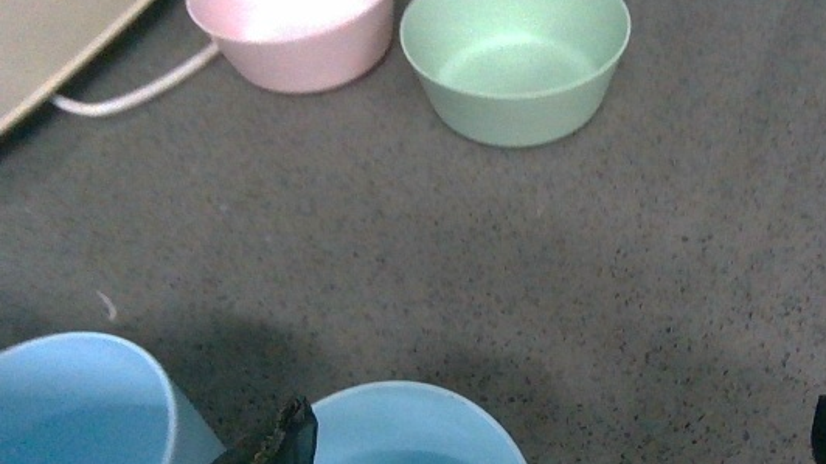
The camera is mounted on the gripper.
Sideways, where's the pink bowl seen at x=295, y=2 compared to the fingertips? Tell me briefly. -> I'd say 137 millimetres to the left.
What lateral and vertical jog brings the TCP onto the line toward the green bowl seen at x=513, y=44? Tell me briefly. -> The offset is 0 millimetres to the left and 3 millimetres up.
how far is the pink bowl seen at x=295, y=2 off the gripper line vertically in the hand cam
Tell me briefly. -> That's 23 millimetres up, gripper frame.
